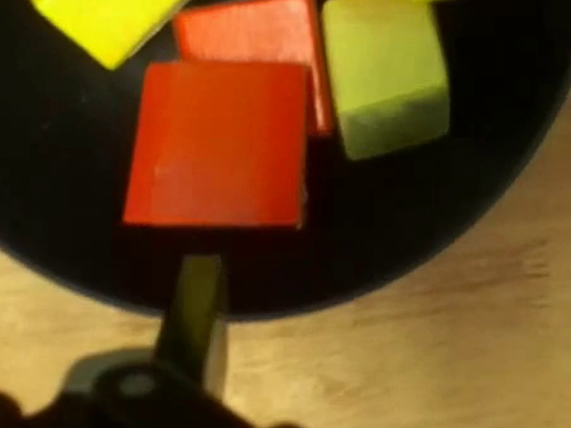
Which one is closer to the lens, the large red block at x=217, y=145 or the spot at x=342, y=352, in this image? the large red block at x=217, y=145
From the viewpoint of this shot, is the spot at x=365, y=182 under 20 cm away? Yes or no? No.
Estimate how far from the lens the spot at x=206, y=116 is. Close to 22.4 cm.
